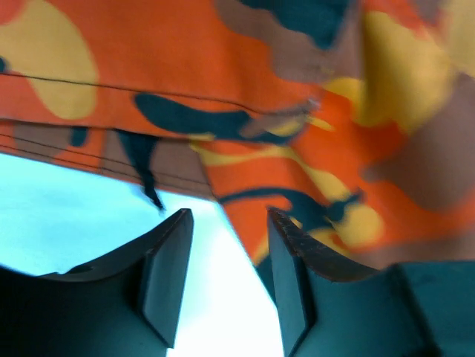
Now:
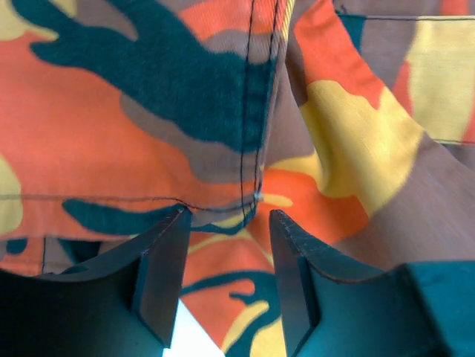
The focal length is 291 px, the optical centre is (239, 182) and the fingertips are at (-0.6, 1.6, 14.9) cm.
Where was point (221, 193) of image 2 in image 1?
[290, 93]
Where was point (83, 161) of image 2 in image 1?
[161, 53]
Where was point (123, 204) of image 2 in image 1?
[192, 102]
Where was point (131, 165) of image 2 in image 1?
[206, 62]
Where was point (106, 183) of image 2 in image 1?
[182, 77]
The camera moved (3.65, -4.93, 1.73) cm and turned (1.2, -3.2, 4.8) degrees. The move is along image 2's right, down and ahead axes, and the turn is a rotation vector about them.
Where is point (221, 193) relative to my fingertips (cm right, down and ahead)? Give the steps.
Same point in image 1: (290, 93)
Lens distortion: small
Corrected for the turn = (290, 93) rotated by (-1.2, 3.2, -4.8) degrees = (299, 94)
Shift in y = 94 − 193 = -99 px
Pixels from centre = 94 − 182 = -88 px
Depth = (focal length × move down − pixels from centre × move ahead) ÷ shift = (291 × (-4.93) − (-88) × 1.73) ÷ (-99) = (-1434.63 − (-152.24)) ÷ (-99) = -1282.39 ÷ (-99) = 13.0 cm
Right of the camera = (x − centre x) × depth ÷ focal length = (221 − 239) × 13.0 ÷ 291 = -0.8 cm
Down from the camera = (y − centre y) × depth ÷ focal length = (193 − 182) × 13.0 ÷ 291 = 0.5 cm
From the fingertips = (right, down, depth) − fingertips = (-0.8, 0.5, 13.0) − (-0.6, 1.6, 14.9) = (-0.2, -1.1, -1.9) cm
Between the fingers? no
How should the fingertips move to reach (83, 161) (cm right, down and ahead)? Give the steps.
Same point in image 1: (161, 53)
Lens distortion: small
Corrected for the turn = (161, 53) rotated by (-1.2, 3.2, -4.8) degrees = (169, 68)
Shift in y = 68 − 161 = -93 px
Pixels from centre = 68 − 182 = -114 px
Depth = (focal length × move down − pixels from centre × move ahead) ÷ shift = (291 × (-4.93) − (-114) × 1.73) ÷ (-93) = (-1434.63 − (-197.22)) ÷ (-93) = -1237.41 ÷ (-93) = 13.3 cm
Right of the camera = (x − centre x) × depth ÷ focal length = (83 − 239) × 13.3 ÷ 291 = -7.1 cm
Down from the camera = (y − centre y) × depth ÷ focal length = (161 − 182) × 13.3 ÷ 291 = -1.0 cm
From the fingertips = (right, down, depth) − fingertips = (-7.1, -1.0, 13.3) − (-0.6, 1.6, 14.9) = (-6.5, -2.6, -1.6) cm
Between the fingers? no
